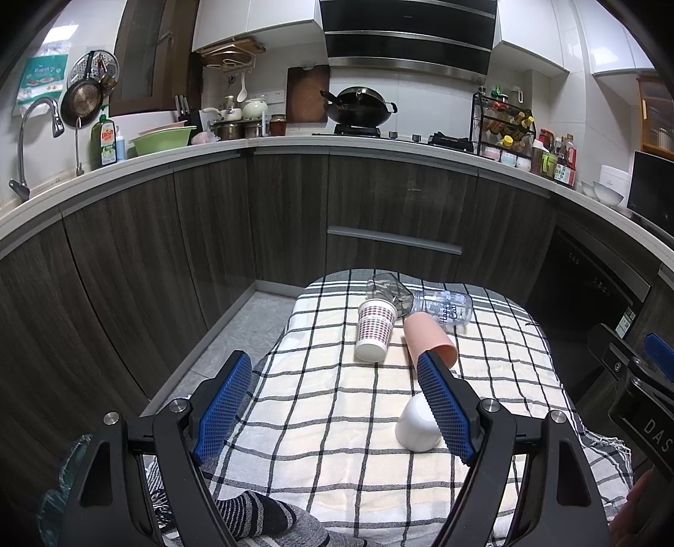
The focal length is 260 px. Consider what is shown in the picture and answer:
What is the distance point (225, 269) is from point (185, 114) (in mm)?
917

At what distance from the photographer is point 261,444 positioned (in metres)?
0.266

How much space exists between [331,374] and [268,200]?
919mm

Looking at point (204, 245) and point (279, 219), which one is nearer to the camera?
point (204, 245)

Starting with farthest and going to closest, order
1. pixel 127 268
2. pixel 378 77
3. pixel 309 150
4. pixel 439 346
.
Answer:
1. pixel 378 77
2. pixel 309 150
3. pixel 127 268
4. pixel 439 346

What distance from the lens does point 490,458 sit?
49 millimetres

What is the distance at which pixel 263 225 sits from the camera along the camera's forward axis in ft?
3.814

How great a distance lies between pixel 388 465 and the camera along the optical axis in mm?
260

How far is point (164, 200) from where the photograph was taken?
0.629 metres

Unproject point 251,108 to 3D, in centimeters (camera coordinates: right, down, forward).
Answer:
(-48.5, -104.4, 119.8)

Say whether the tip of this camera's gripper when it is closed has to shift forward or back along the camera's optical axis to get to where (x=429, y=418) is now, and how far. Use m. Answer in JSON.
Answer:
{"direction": "forward", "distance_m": 0.125}

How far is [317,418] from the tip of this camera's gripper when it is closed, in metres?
0.240

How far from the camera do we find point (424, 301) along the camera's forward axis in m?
0.477

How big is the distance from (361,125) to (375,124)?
0.233 ft

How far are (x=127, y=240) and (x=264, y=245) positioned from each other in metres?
0.728

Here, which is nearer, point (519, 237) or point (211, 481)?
point (211, 481)

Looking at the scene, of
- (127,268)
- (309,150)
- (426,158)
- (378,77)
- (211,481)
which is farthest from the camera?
(378,77)

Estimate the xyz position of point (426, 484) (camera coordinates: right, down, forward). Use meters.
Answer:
(0.112, 0.242, 0.232)

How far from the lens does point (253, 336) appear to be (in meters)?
1.120

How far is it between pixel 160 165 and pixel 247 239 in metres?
0.626

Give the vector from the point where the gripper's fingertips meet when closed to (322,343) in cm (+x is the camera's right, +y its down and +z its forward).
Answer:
(-2.1, 6.6, 31.8)

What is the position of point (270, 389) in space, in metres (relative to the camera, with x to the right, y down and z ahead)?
(-0.095, 0.154, 0.355)

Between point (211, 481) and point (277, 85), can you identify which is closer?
point (211, 481)

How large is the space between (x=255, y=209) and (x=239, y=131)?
0.651 metres

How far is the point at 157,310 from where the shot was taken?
0.686 meters

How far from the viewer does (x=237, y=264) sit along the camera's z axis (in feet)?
3.734

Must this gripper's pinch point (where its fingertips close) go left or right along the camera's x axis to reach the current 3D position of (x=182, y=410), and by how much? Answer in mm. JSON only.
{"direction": "left", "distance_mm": 50}
